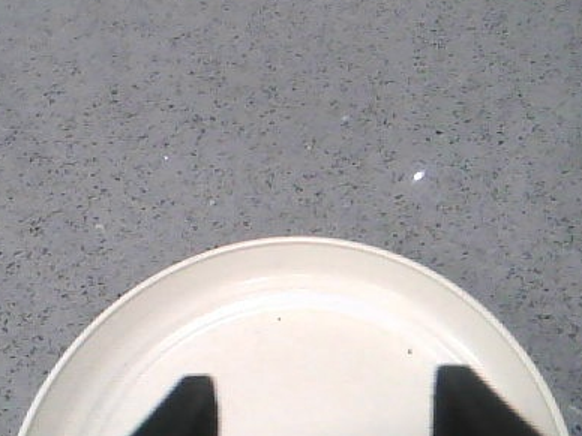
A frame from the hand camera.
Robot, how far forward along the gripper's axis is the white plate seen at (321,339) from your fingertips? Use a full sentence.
To be level with the white plate seen at (321,339), the gripper must still advance 6.6 inches.
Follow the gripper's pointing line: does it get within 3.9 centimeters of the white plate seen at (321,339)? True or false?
false
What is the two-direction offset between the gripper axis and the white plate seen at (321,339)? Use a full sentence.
In the gripper frame, pointing the fingers straight at the white plate seen at (321,339) calls for a shift of 0.1 inches right and 3.2 inches down.
